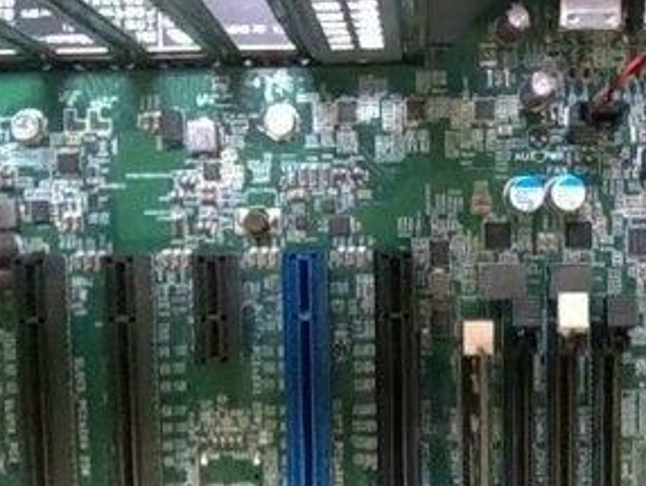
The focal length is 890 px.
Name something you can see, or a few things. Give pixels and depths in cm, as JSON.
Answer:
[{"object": "motherboard", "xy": [265, 188], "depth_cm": 21.0}]

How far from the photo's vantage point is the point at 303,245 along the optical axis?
208 millimetres

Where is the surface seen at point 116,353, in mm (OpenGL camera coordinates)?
(-46, -25, -202)

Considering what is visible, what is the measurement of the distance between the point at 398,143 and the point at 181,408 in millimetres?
80

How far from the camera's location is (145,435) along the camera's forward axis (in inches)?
8.21

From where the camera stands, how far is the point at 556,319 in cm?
19.9

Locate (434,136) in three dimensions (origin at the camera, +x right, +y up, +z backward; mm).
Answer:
(26, 24, -206)

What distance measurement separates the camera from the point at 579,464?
0.652 feet

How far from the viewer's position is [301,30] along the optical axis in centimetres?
17.9

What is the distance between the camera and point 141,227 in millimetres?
213

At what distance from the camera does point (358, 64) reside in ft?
0.685

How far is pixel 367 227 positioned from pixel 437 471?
5.9 cm

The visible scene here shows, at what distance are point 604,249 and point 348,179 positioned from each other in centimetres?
6.1

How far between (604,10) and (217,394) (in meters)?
0.121

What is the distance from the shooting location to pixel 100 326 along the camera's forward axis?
21.2 cm

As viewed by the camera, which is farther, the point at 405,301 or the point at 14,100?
the point at 14,100
